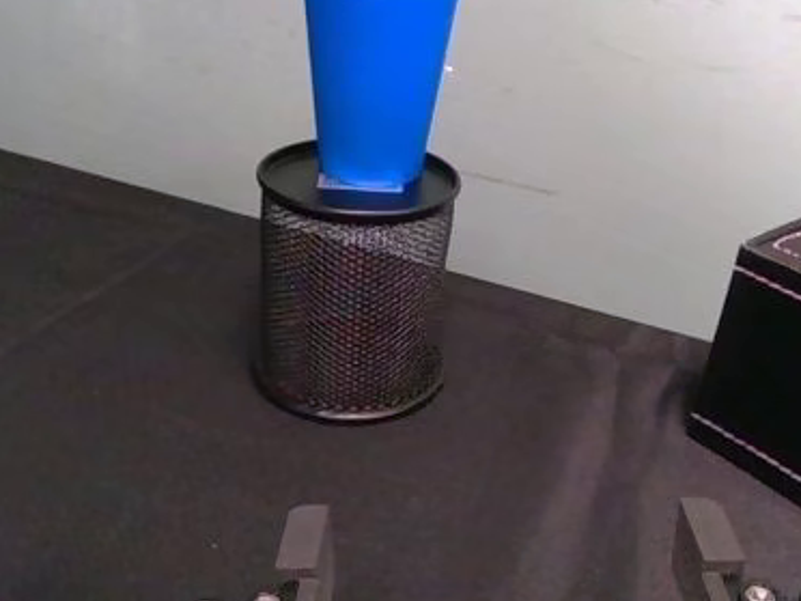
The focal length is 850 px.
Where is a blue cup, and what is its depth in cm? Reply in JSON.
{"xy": [380, 20], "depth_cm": 31.0}
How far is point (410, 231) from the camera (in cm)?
32.6
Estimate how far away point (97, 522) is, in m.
0.299
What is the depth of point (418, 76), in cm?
32.8
